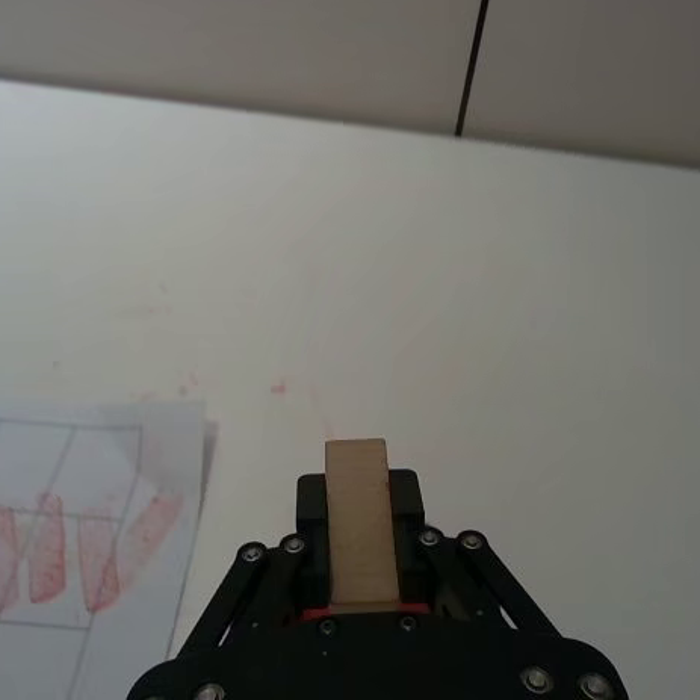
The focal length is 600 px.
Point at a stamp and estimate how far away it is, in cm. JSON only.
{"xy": [359, 538], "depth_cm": 14.8}
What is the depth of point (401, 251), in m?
0.329
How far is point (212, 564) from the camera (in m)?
0.224
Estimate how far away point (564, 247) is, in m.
0.333
